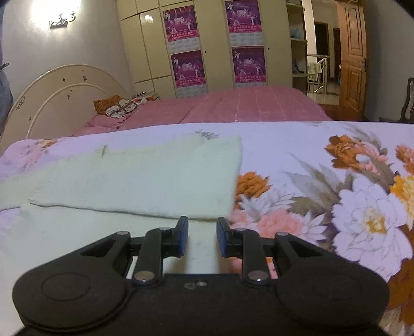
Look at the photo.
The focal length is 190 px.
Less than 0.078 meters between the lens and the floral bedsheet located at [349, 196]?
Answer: no
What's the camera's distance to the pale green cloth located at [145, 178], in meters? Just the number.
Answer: 0.274
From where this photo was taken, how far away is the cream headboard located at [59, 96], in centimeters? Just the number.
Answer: 115.2
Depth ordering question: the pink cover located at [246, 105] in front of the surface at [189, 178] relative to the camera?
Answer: no
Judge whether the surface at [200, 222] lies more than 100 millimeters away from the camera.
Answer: yes
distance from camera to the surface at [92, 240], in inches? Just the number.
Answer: 7.6
